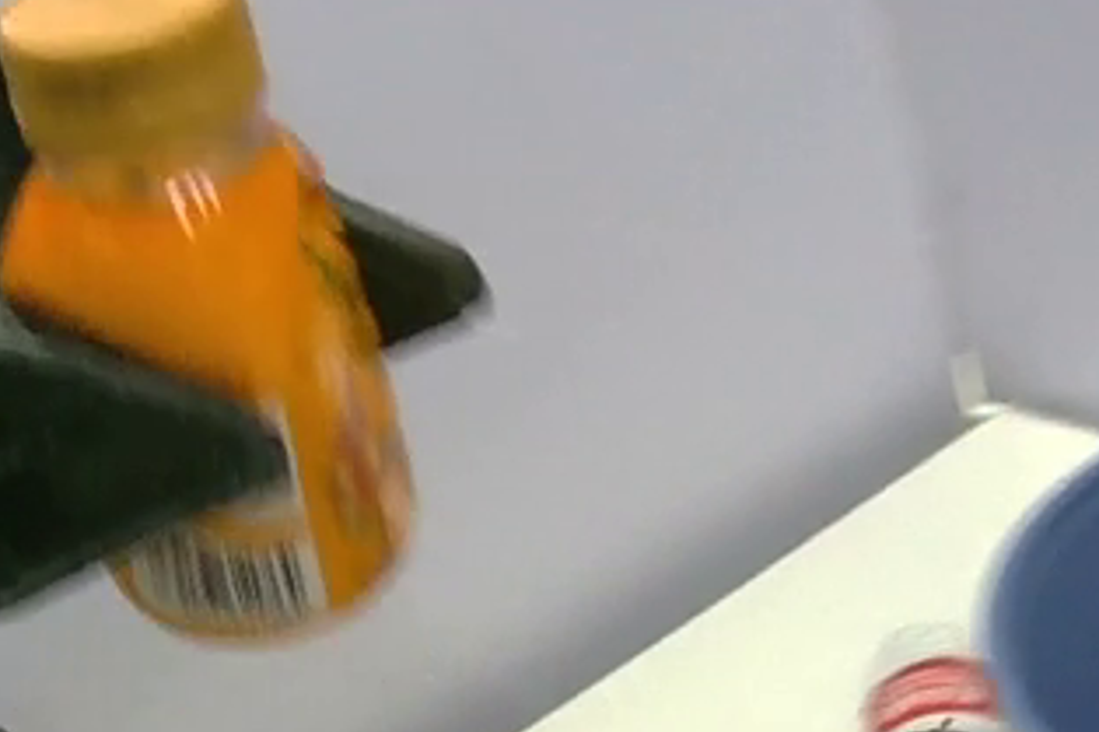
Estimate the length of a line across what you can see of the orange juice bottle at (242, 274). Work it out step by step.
True span ≈ 4.4 cm
Endpoints: (90, 335), (341, 235)
Apparent span = sqrt((341 - 90)^2 + (335 - 235)^2) = 270 px
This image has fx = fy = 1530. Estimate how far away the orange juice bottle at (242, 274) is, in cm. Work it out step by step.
Depth = focal length * true span / apparent span = 1530 * 4.4 / 270 = 24.9 cm
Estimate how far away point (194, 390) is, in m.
0.248
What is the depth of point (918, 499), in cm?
102.1
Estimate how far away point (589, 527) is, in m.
0.992
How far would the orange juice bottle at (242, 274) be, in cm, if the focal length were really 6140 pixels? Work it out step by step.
Depth = focal length * true span / apparent span = 6140 * 4.4 / 270 = 100.1 cm
